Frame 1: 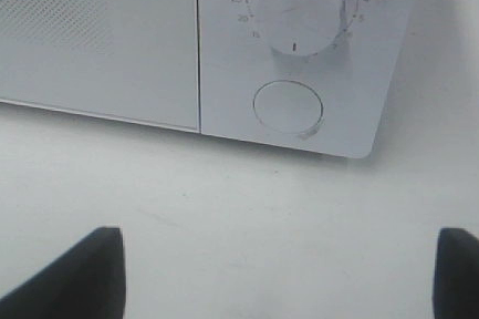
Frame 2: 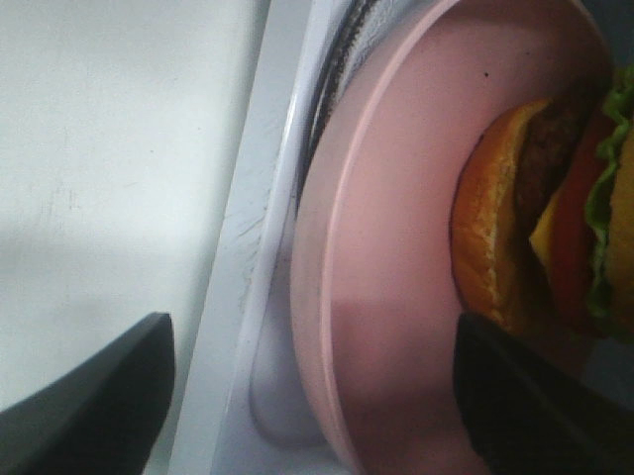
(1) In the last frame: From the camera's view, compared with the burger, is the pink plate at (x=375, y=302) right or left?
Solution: left
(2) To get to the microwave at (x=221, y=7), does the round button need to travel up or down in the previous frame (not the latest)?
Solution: up
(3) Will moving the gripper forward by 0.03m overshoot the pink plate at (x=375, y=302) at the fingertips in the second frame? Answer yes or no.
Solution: no
